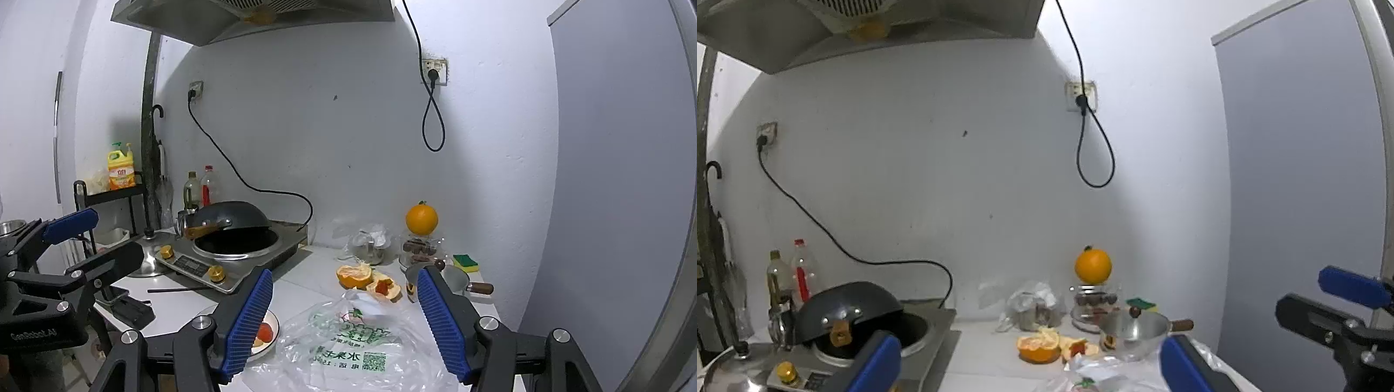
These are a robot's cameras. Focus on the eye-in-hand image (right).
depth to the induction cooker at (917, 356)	22.4 inches
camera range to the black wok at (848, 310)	24.4 inches
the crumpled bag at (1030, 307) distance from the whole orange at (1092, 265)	7.6 inches
